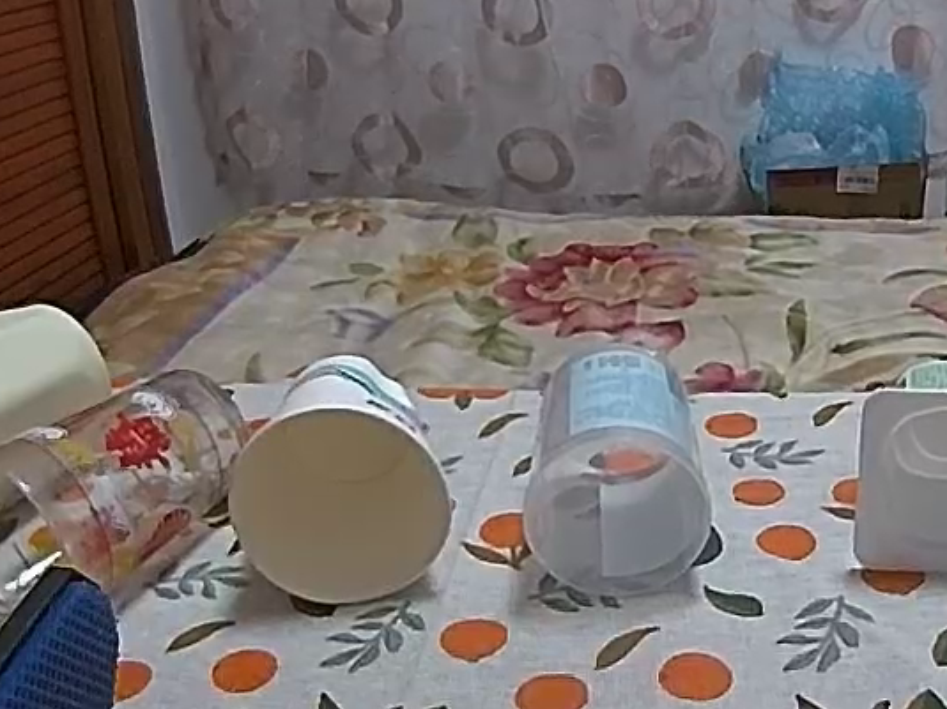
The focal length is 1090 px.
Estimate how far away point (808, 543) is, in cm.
35.7
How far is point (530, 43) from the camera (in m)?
2.243
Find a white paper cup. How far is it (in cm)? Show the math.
Pixel: (344, 510)
Edge pixels: (262, 428), (434, 558)
Size in pixels = sqrt((434 - 262)^2 + (558 - 428)^2) = 216 px
Actual size ≈ 7.0 cm
Distance from the camera = focal length * actual size / size in pixels = 1090 * 7.0 / 216 = 35.3 cm
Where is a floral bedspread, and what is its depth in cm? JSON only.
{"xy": [411, 287], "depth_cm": 137.7}
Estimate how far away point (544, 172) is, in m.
2.334
